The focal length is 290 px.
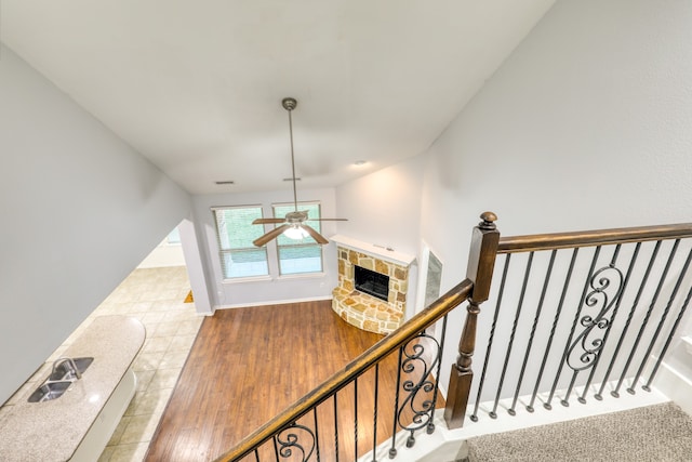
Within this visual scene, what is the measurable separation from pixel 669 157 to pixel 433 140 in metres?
2.67

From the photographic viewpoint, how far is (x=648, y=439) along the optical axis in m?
1.29

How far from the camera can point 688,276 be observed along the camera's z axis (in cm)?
140

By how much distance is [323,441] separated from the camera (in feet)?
11.6

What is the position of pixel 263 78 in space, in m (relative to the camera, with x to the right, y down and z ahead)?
(-0.63, -1.16, 2.22)

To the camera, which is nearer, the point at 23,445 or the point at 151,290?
the point at 23,445

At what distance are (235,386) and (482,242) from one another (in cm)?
450

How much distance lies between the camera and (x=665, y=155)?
1388 millimetres

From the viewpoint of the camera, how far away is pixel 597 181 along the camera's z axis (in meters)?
1.72

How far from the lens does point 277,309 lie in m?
6.11

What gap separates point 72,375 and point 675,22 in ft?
18.2

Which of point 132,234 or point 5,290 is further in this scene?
point 132,234

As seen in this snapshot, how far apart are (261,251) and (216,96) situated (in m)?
4.01

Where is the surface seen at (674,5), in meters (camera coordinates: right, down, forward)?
(1.51, -1.03, 1.34)

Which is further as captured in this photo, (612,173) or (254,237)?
(254,237)

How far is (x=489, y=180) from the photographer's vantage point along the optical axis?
2.71 m

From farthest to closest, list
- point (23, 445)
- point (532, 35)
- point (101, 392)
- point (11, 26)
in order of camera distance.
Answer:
1. point (101, 392)
2. point (23, 445)
3. point (532, 35)
4. point (11, 26)

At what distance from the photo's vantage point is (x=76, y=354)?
3527 millimetres

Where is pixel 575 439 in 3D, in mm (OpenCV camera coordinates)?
(1040, 945, 1322)

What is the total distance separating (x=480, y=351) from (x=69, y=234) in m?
3.72

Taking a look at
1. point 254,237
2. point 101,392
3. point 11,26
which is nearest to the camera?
point 11,26

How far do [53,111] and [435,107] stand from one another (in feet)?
10.3

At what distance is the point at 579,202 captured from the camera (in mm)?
1843
